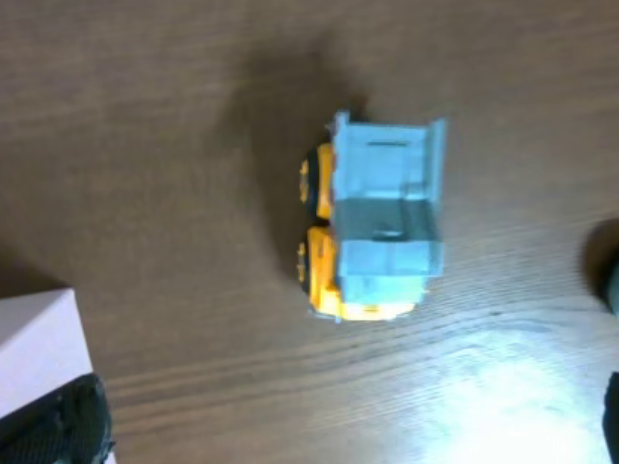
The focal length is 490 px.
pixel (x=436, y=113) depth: 269 millimetres
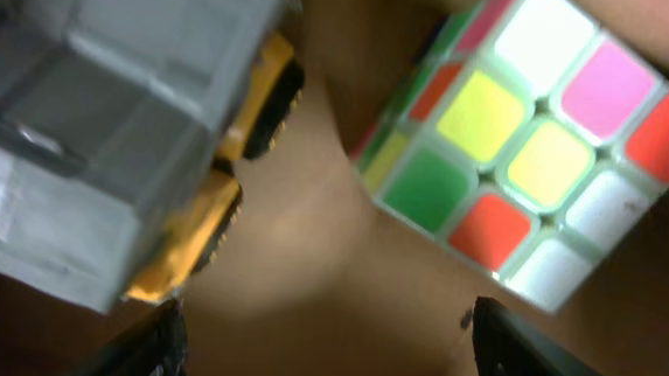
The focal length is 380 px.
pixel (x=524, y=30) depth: 79 millimetres
